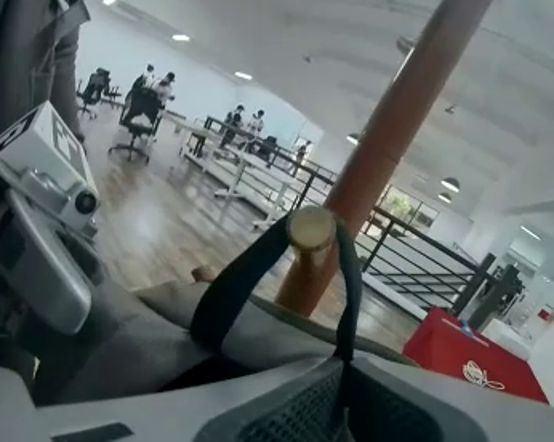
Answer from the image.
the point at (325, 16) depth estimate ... 316.2 cm
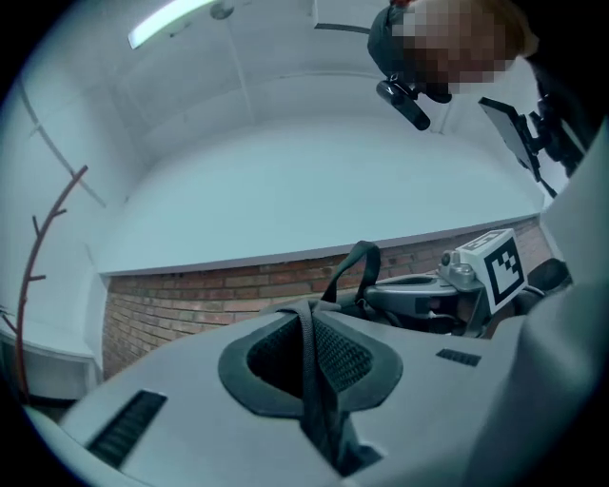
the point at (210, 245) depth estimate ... 60.3 cm
